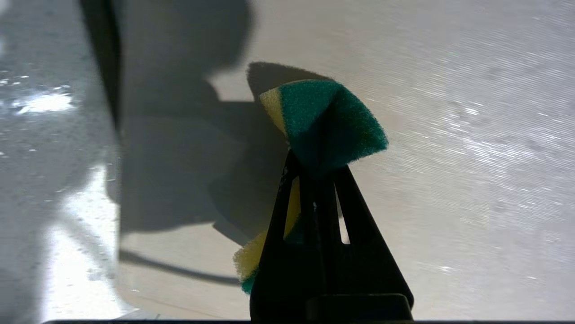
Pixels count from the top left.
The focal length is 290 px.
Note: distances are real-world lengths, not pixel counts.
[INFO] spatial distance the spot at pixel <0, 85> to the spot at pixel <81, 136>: 55mm
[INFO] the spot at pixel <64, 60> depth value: 207mm
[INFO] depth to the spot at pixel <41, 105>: 209mm
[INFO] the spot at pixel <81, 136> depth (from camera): 226mm
